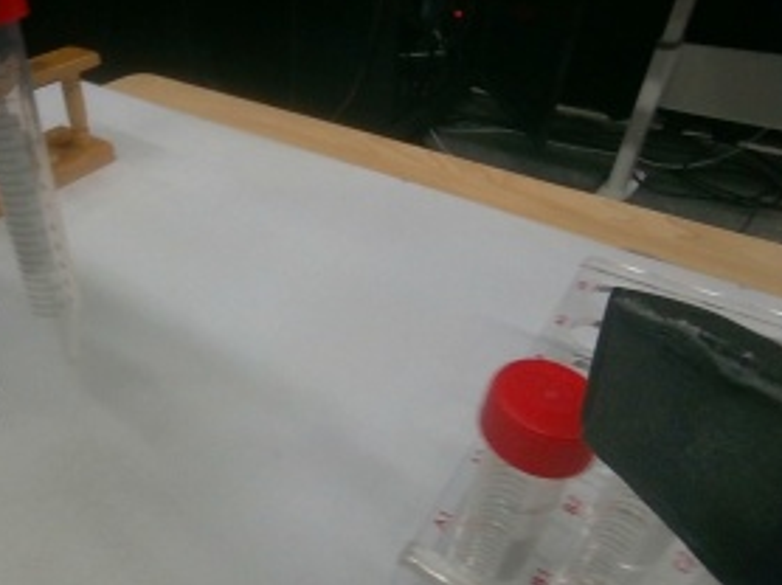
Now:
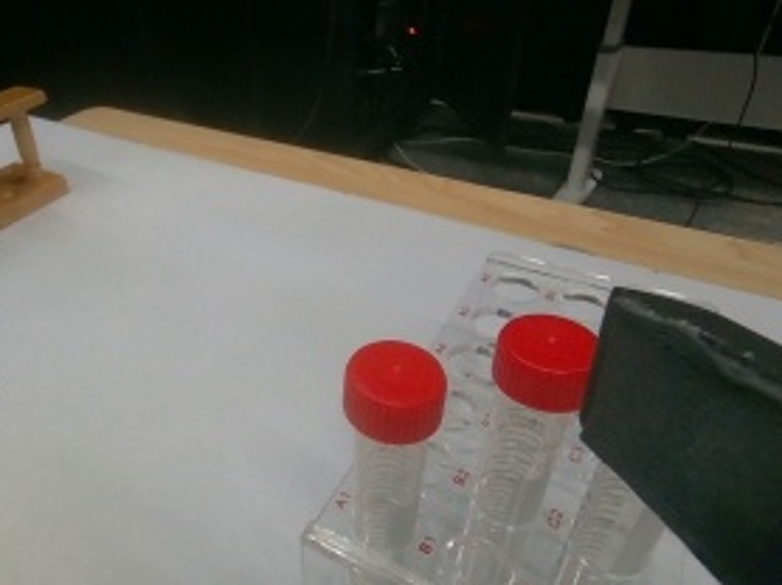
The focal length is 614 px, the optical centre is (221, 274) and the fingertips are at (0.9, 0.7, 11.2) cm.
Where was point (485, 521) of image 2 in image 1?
[599, 556]
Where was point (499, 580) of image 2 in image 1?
out of view
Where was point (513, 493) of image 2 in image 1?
[636, 530]
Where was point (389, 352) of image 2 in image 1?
[541, 375]
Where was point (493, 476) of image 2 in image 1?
[617, 510]
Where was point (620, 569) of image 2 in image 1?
out of view
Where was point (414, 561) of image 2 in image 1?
out of view
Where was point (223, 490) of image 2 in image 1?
[282, 488]
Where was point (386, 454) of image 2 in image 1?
[506, 478]
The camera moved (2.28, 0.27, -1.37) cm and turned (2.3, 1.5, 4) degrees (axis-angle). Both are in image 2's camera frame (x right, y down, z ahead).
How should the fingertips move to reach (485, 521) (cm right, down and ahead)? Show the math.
Same point in image 1: (599, 556)
Lens distortion: small
Without the rotation = (599, 556) rotated by (-2.3, -1.5, -4) degrees = (603, 555)
Parallax in x = 603 − 485 = 118 px
Pixels from centre = 603 − 221 = 382 px
Depth = (focal length × move right − pixels from centre × move ahead) ÷ parallax = (614 × 2.28 − 382 × (-1.37)) ÷ 118 = (1399.92 − (-523.34)) ÷ 118 = 1923.26 ÷ 118 = 16.3 cm
Right of the camera = (x − centre x) × depth ÷ focal length = (485 − 221) × 16.3 ÷ 614 = 7.0 cm
Down from the camera = (y − centre y) × depth ÷ focal length = (521 − 274) × 16.3 ÷ 614 = 6.6 cm
Offset = (right, down, depth) − fingertips = (7.0, 6.6, 16.3) − (0.9, 0.7, 11.2) = (6.1, 5.9, 5.1) cm
Is that point where the fingertips would close? no
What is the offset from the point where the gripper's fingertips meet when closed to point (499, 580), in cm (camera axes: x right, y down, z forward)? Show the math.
Same point in image 1: out of view, so can't triangulate
Estimated depth ≈ 14.3 cm
Right of the camera = (x − centre x) × depth ÷ focal length = (499 − 221) × 14.3 ÷ 614 = 6.5 cm
Down from the camera = (y − centre y) × depth ÷ focal length = (580 − 274) × 14.3 ÷ 614 = 7.1 cm
Offset = (right, down, depth) − fingertips = (6.5, 7.1, 14.3) − (0.9, 0.7, 11.2) = (5.6, 6.4, 3.1) cm
Is that point where the fingertips would close? no
